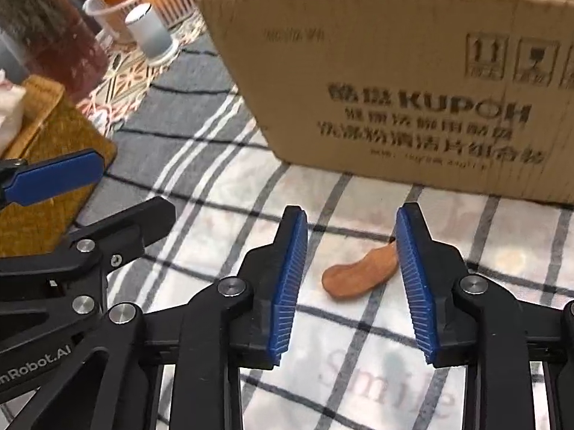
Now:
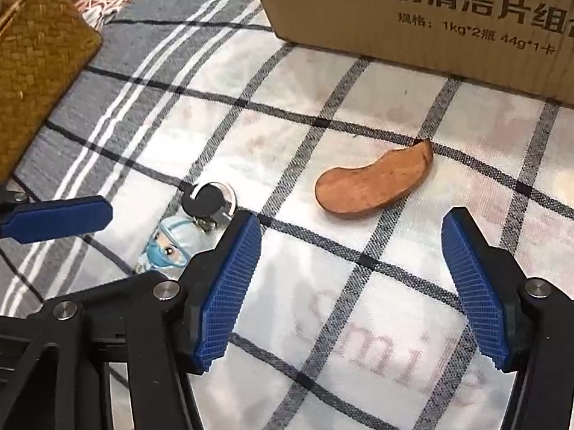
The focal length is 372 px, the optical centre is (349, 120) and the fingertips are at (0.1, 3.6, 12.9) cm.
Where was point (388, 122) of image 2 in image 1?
[369, 225]
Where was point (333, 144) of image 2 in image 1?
[330, 244]
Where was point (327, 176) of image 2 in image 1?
[330, 271]
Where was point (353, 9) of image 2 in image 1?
[336, 145]
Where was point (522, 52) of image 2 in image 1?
[464, 169]
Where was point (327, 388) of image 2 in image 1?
[345, 415]
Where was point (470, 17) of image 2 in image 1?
[423, 151]
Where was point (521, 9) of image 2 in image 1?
[459, 146]
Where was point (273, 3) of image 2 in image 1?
[273, 137]
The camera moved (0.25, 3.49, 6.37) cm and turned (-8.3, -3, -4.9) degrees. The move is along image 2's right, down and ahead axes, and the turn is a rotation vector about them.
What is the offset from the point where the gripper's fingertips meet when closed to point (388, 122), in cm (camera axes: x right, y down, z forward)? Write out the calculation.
Match in image 1: (369, 225)
Lens distortion: too large to triangulate
Depth by eye: about 18.3 cm
Right of the camera = (x - centre x) * depth / focal length = (388 - 349) * 18.3 / 372 = 1.9 cm
Down from the camera = (y - centre y) * depth / focal length = (122 - 120) * 18.3 / 372 = 0.1 cm
Offset = (right, down, depth) - fingertips = (1.9, 0.1, 18.3) - (0.1, 3.6, 12.9) = (1.8, -3.5, 5.4) cm
Is that point where the fingertips would close? no
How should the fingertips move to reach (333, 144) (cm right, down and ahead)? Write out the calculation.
Match in image 1: (330, 244)
Lens distortion: too large to triangulate
Depth by eye: about 18.2 cm
Right of the camera = (x - centre x) * depth / focal length = (333 - 349) * 18.2 / 372 = -0.8 cm
Down from the camera = (y - centre y) * depth / focal length = (144 - 120) * 18.2 / 372 = 1.2 cm
Offset = (right, down, depth) - fingertips = (-0.8, 1.2, 18.2) - (0.1, 3.6, 12.9) = (-0.9, -2.4, 5.3) cm
Is that point where the fingertips would close? no
